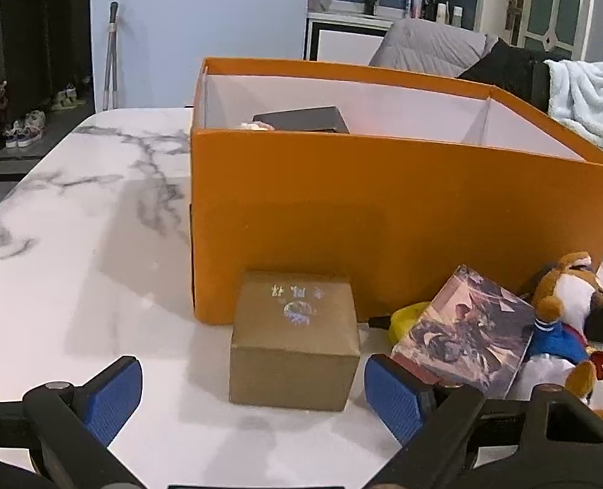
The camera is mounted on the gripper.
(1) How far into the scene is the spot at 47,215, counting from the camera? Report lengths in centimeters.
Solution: approx. 34.1 cm
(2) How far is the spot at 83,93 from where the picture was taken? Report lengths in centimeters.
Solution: approx. 312.0 cm
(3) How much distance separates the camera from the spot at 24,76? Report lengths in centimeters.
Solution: approx. 245.3 cm
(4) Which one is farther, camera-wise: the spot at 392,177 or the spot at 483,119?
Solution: the spot at 483,119
